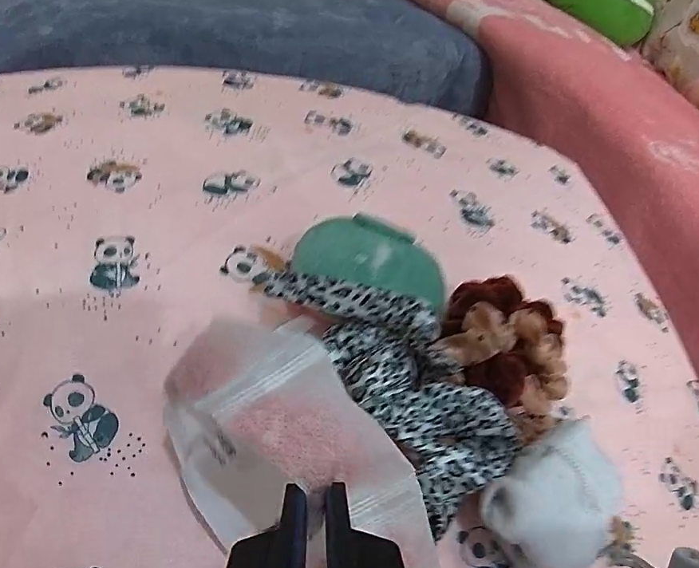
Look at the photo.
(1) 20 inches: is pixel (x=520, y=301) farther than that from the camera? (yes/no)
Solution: no
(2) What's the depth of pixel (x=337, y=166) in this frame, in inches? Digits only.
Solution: 12.6
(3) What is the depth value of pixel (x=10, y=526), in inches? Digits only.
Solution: 5.2
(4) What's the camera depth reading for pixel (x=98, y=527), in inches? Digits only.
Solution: 5.6
